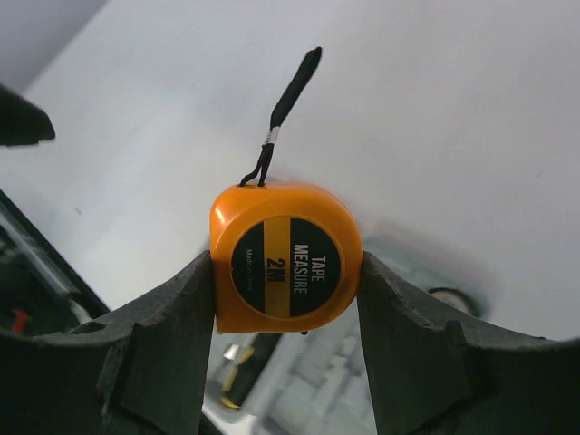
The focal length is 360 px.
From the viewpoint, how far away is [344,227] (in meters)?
0.127

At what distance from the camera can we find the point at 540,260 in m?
0.297

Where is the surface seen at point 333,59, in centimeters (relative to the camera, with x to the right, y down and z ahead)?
(4.8, -18.4, 41.1)

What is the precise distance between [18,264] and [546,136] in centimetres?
58.1

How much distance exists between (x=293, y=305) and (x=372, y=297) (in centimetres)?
3.1

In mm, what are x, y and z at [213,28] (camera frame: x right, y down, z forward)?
(-107, -255, 475)

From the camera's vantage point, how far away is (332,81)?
403 mm

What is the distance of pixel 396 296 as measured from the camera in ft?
0.310

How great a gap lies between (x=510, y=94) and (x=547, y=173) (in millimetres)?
89

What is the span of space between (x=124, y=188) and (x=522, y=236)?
42.4cm

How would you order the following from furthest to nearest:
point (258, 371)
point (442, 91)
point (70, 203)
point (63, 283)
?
point (70, 203), point (63, 283), point (442, 91), point (258, 371)

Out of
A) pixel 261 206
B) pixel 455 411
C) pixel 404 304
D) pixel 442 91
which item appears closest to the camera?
pixel 455 411

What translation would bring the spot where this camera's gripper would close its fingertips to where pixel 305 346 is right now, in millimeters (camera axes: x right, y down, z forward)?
(13, 98, 163)

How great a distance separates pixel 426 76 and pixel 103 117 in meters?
0.408

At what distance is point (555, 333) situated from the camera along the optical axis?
10.99 inches

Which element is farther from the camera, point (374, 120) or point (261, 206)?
point (374, 120)

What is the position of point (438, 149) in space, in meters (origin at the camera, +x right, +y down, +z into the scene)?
(0.144, -0.067, 0.348)

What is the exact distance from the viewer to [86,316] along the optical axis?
0.384m

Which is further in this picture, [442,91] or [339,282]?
[442,91]

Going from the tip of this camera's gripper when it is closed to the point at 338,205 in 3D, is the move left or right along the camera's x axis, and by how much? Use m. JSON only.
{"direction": "right", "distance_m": 0.018}

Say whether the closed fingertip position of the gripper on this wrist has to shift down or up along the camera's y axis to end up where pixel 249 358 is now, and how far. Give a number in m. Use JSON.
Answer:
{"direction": "down", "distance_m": 0.106}

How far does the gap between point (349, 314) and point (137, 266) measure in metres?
0.236

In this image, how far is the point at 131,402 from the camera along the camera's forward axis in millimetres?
63

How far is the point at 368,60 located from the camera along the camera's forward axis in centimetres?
40.0

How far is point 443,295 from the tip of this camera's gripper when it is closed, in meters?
0.198

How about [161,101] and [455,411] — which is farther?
[161,101]

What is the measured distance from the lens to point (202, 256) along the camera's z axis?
0.132m
